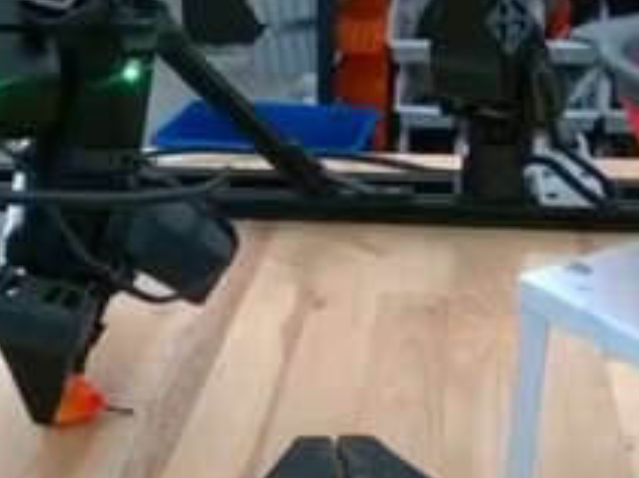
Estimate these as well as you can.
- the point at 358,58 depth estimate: 278.1 cm
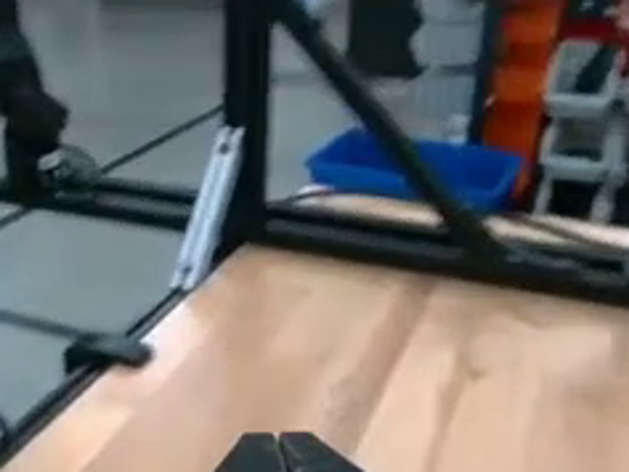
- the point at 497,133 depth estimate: 273.2 cm
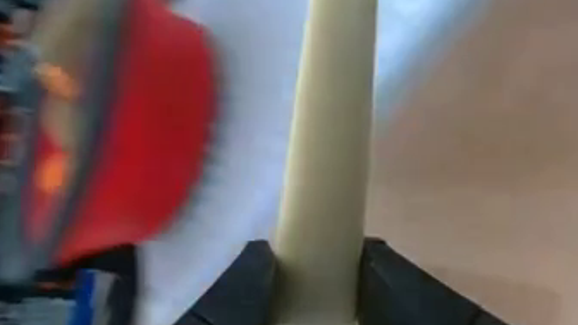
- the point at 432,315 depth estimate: 7.3 cm
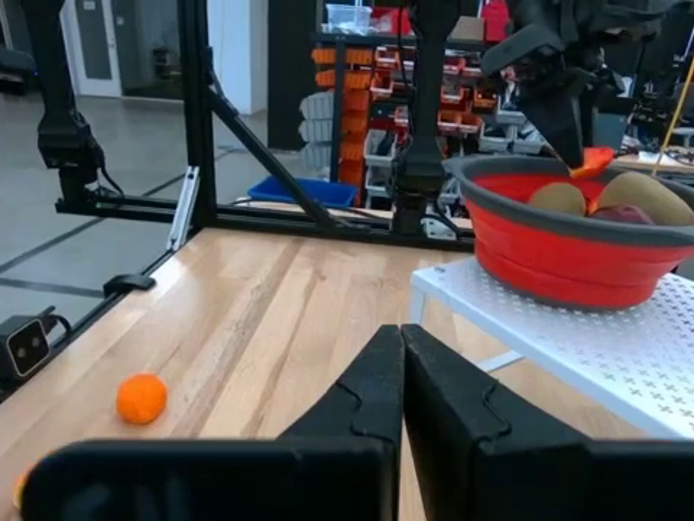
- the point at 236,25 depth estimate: 512.3 cm
